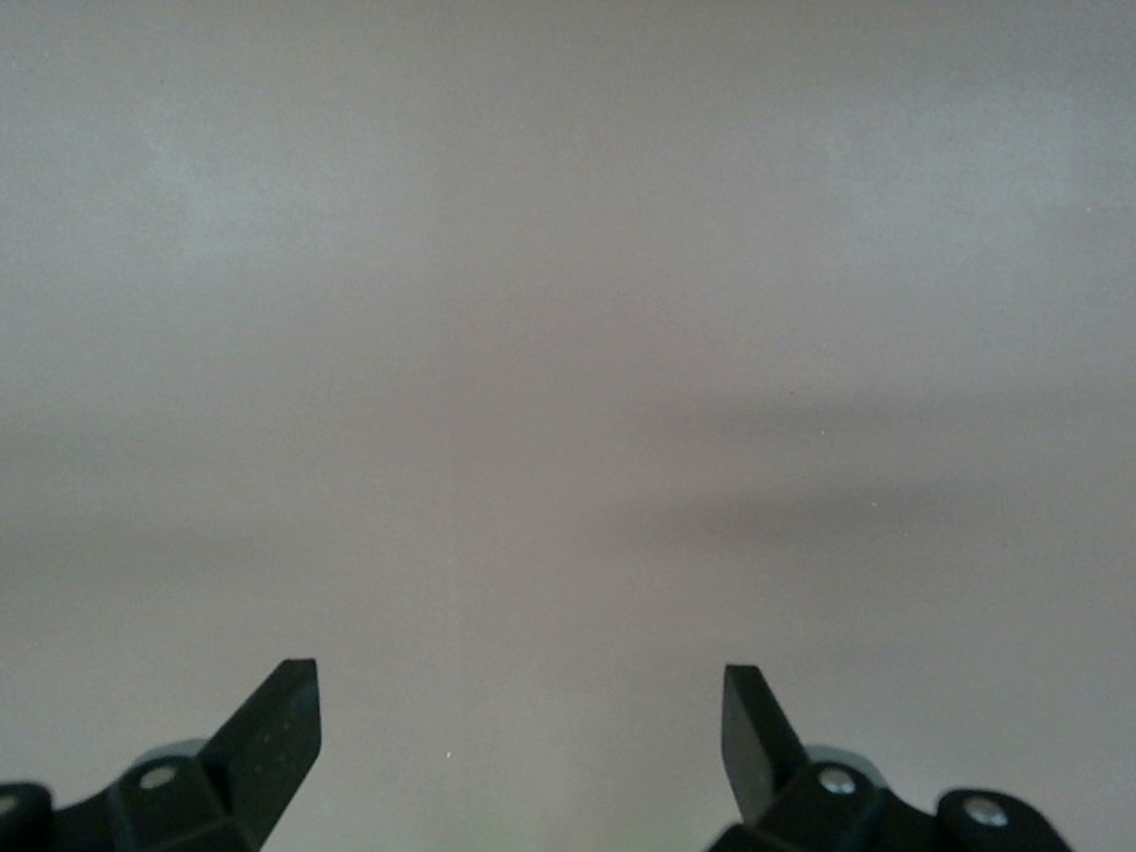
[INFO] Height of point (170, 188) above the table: 0.0 cm
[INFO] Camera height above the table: 53.0 cm
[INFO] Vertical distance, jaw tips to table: 38.3 cm
